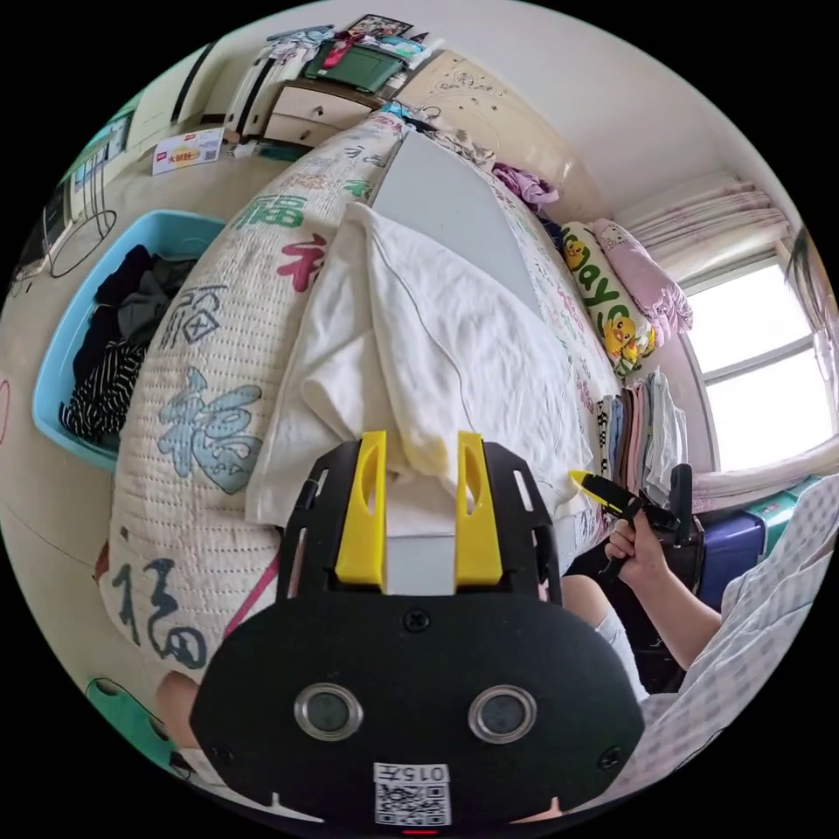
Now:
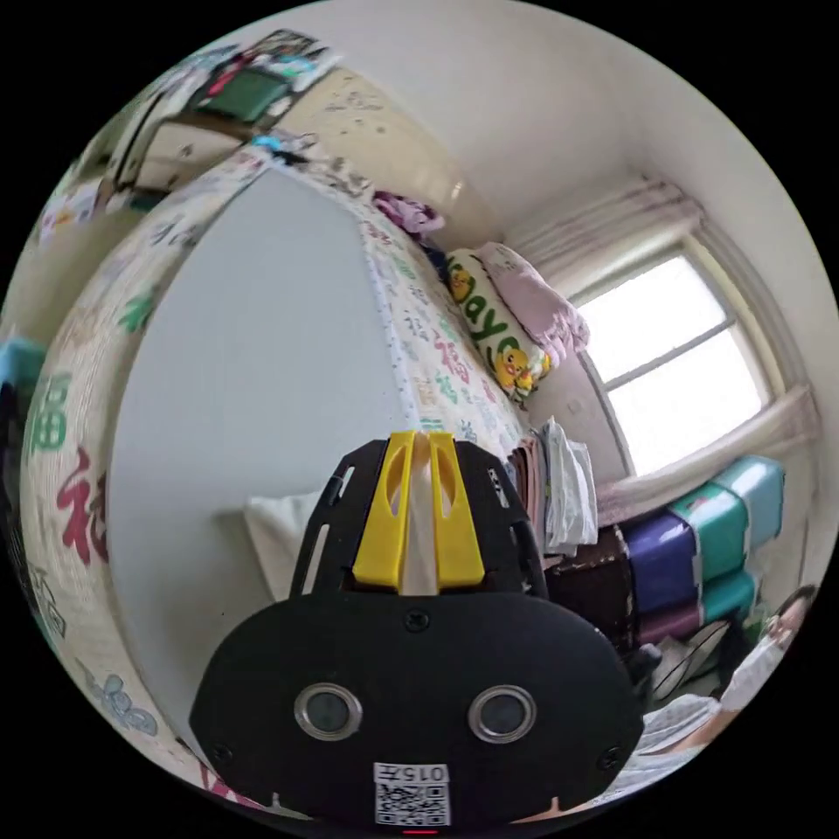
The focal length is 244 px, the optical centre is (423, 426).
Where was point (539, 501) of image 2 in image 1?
[642, 437]
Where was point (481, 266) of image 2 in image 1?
[595, 240]
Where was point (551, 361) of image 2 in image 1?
[656, 337]
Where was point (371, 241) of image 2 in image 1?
[500, 202]
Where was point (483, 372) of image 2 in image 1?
[594, 335]
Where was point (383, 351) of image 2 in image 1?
[526, 275]
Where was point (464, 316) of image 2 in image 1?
[578, 283]
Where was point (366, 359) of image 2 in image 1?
[517, 273]
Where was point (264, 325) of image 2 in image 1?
[453, 224]
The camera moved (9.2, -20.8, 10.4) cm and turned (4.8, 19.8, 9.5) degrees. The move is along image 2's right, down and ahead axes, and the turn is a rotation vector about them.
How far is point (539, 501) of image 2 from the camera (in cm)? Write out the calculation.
In image 1: (642, 437)
Lens distortion: too large to triangulate
Depth ≈ 61.5 cm
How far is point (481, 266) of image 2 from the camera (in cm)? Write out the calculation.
In image 1: (595, 240)
Lens distortion: too large to triangulate
Depth ≈ 125.8 cm
